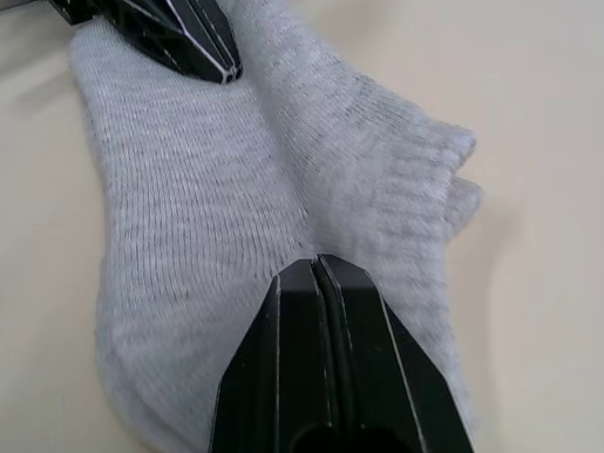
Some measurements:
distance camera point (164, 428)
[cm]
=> Relative to the camera, point (164, 428) sits at a depth of 8.4 cm.
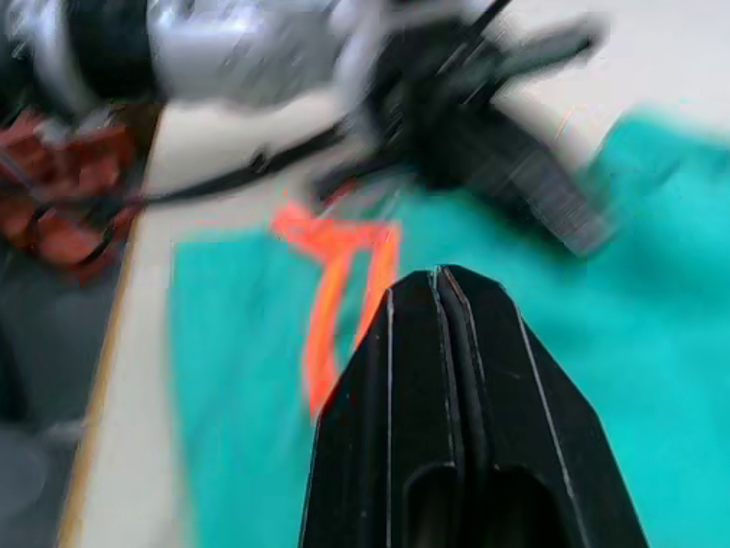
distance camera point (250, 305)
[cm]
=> Relative to the camera, point (250, 305) sits at a depth of 22.0 cm.
